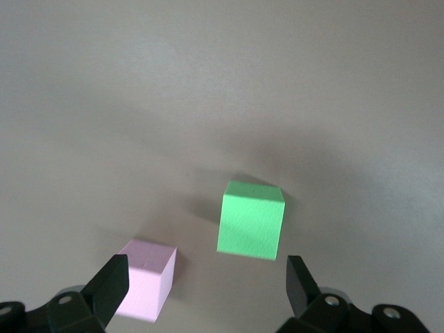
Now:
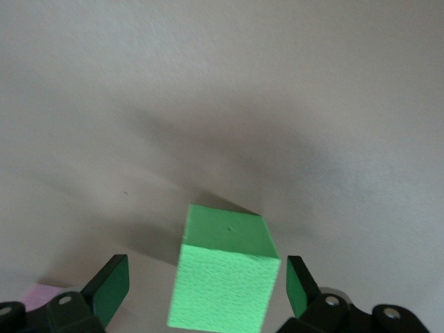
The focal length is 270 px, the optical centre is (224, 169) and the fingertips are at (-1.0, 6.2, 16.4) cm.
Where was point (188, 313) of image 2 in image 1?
[229, 242]
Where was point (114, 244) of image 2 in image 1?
[180, 211]
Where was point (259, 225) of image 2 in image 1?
[276, 191]
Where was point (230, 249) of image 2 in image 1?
[253, 197]
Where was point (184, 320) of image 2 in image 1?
[227, 247]
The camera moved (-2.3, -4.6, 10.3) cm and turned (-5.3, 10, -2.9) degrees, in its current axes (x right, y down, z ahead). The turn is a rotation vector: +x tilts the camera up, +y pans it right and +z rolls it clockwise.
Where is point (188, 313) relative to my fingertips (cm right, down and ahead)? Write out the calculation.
Match in image 1: (229, 242)
Lens distortion: small
With the camera's turn undone = (229, 242) rotated by (5.3, -10, 2.9) degrees = (179, 215)
Disparity in y = 215 - 313 = -98 px
Pixels from centre = 215 - 169 = 46 px
Depth = (focal length * move down - pixels from centre * move ahead) / disparity = (270 * (-4.6) - 46 * 10.3) / (-98) = (-1242 - 473.8) / (-98) = -1715.8 / (-98) = 17.5 cm
Right of the camera = (x - centre x) * depth / focal length = (188 - 224) * 17.5 / 270 = -2.3 cm
Down from the camera = (y - centre y) * depth / focal length = (313 - 169) * 17.5 / 270 = 9.3 cm
Offset = (right, down, depth) - fingertips = (-2.3, 9.3, 17.5) - (-1.0, 6.2, 16.4) = (-1.3, 3.1, 1.1) cm
Would closing now pinch that exact spot? no
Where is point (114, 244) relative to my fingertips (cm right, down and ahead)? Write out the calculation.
Match in image 1: (180, 211)
Lens distortion: small
With the camera's turn undone = (180, 211) rotated by (5.3, -10, 2.9) degrees = (129, 183)
Disparity in y = 183 - 244 = -61 px
Pixels from centre = 183 - 169 = 14 px
Depth = (focal length * move down - pixels from centre * move ahead) / disparity = (270 * (-4.6) - 14 * 10.3) / (-61) = (-1242 - 144.2) / (-61) = -1386.2 / (-61) = 22.7 cm
Right of the camera = (x - centre x) * depth / focal length = (114 - 224) * 22.7 / 270 = -9.2 cm
Down from the camera = (y - centre y) * depth / focal length = (244 - 169) * 22.7 / 270 = 6.3 cm
Offset = (right, down, depth) - fingertips = (-9.2, 6.3, 22.7) - (-1.0, 6.2, 16.4) = (-8.2, 0.1, 6.3) cm
Would closing now pinch that exact spot? no
